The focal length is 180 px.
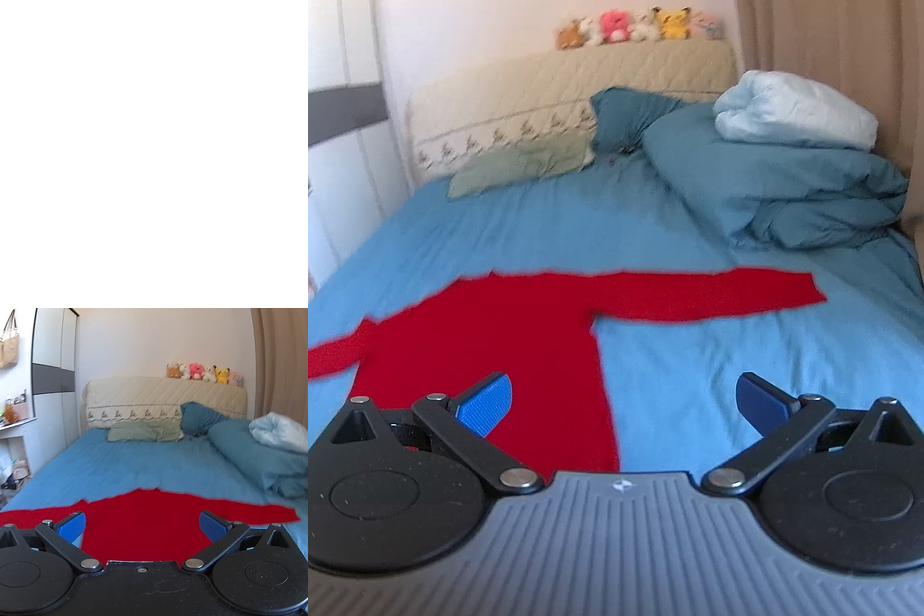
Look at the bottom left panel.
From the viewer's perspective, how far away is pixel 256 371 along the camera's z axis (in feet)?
4.246

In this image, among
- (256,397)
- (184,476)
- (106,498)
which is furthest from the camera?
(256,397)

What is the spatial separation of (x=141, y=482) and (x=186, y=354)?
1.644 metres

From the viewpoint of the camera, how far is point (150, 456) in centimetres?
114.1

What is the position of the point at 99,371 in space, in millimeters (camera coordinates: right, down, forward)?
(-603, -1043, 1757)

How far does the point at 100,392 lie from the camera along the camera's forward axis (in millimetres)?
1778

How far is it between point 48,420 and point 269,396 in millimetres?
1896

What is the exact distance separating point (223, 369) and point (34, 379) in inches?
74.33

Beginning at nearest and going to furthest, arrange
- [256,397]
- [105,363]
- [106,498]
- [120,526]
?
[120,526] → [106,498] → [256,397] → [105,363]

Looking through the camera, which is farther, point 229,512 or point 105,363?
point 105,363

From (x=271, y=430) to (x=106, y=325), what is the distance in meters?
1.991

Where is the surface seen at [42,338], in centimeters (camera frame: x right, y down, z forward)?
(-83.6, -98.4, 90.3)

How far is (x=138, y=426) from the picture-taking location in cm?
153.2

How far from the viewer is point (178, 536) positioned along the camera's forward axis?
501mm

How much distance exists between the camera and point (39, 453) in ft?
3.652

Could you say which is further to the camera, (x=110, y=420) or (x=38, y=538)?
(x=110, y=420)

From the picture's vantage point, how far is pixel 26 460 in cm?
99.9

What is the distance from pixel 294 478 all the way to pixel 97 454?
47.47 inches

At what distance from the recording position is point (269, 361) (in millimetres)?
1076

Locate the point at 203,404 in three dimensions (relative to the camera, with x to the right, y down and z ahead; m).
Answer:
(0.535, -0.620, 1.789)

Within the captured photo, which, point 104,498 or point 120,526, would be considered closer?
point 120,526

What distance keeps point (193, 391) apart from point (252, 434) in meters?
0.989

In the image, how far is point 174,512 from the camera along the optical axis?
611mm
